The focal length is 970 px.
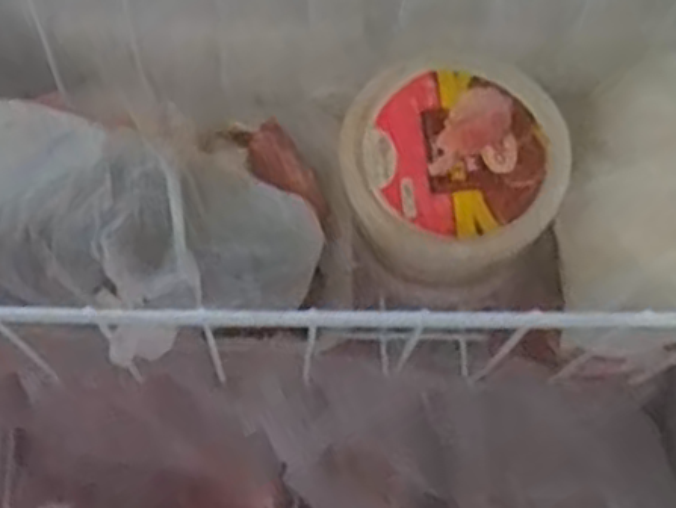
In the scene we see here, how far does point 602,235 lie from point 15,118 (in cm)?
31.1

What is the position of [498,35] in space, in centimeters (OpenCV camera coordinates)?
(9.4, -12.8, 58.8)

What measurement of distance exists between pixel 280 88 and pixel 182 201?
18.3 centimetres

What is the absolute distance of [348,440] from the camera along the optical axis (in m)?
0.702

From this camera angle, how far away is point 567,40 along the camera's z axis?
23.31 inches

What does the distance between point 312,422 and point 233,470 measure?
0.361 feet

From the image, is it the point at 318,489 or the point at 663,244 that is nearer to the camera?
the point at 663,244

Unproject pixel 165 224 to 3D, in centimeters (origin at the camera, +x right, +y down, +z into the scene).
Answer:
(-8.3, -1.4, 46.2)

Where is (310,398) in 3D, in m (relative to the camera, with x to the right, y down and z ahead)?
(-0.019, 0.103, 0.681)

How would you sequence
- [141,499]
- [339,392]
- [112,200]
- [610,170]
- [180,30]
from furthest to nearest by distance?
[141,499] → [339,392] → [180,30] → [610,170] → [112,200]

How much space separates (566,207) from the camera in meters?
0.537

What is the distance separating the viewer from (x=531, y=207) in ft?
1.643

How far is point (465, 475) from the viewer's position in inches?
27.95

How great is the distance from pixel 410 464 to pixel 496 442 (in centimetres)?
6.8

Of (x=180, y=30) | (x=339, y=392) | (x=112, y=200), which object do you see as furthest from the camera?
(x=339, y=392)

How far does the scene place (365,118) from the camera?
1.687 ft

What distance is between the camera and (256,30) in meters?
0.595

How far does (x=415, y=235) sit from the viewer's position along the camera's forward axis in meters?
0.494

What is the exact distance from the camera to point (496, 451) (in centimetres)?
72.0

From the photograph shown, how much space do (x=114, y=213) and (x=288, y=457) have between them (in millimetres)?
273

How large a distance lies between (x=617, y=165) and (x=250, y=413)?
28.6 centimetres

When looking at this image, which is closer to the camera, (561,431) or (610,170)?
(610,170)

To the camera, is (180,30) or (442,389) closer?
(180,30)
